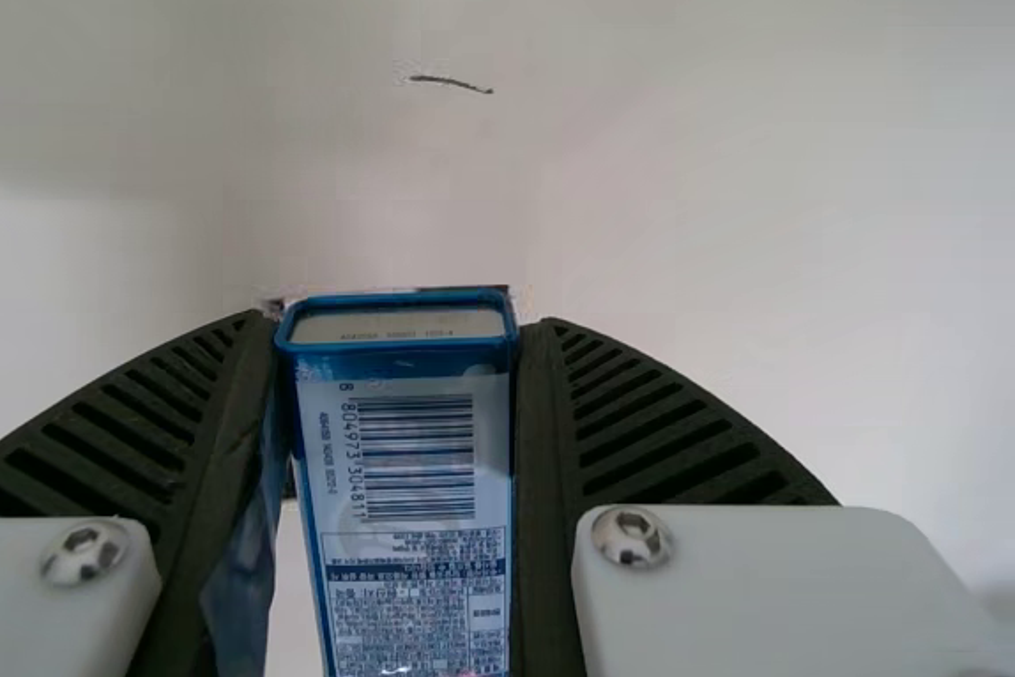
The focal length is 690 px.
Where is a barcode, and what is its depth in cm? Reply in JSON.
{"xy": [416, 439], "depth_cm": 11.6}
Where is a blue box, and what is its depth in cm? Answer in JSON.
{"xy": [400, 377], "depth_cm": 11.3}
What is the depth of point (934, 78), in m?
0.23
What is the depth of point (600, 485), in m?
0.08
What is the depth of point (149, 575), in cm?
6.6
